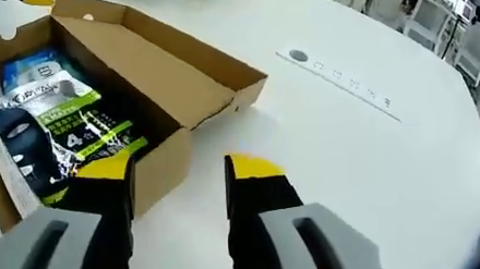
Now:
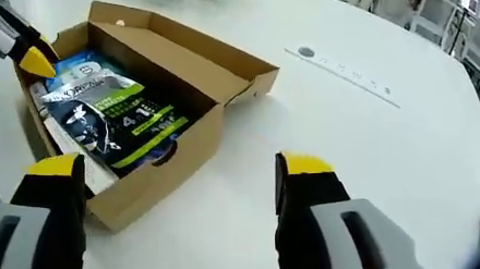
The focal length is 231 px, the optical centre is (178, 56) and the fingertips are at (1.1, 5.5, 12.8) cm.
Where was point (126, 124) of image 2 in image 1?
[70, 144]
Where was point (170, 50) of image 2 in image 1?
[140, 51]
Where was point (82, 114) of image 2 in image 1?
[24, 128]
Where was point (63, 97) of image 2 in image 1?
[10, 104]
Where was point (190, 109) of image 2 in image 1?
[151, 128]
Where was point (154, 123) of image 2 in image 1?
[104, 145]
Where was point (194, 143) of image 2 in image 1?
[152, 172]
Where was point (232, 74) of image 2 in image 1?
[212, 80]
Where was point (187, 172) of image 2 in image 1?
[146, 204]
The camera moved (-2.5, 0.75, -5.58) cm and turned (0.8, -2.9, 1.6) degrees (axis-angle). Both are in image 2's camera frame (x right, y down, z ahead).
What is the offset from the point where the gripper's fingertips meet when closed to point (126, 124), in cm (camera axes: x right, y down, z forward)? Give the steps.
In image 1: (70, 144)
Lens distortion: too large to triangulate
Depth by eye ≈ 22.6 cm
Right of the camera ≈ -5.4 cm
Down from the camera ≈ 7.0 cm
From the fingertips = (right, down, depth) − fingertips = (-5.4, 7.0, 22.6) − (1.1, 5.5, 12.8) = (-6.5, 1.5, 9.8) cm
Would the fingertips close on that exact spot? no
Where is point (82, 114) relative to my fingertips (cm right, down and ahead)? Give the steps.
In image 1: (24, 128)
Lens distortion: too large to triangulate
Depth by eye ≈ 23.3 cm
Right of the camera ≈ -10.7 cm
Down from the camera ≈ 6.5 cm
From the fingertips = (right, down, depth) − fingertips = (-10.7, 6.5, 23.3) − (1.1, 5.5, 12.8) = (-11.8, 1.0, 10.5) cm
Would the fingertips close on that exact spot? no
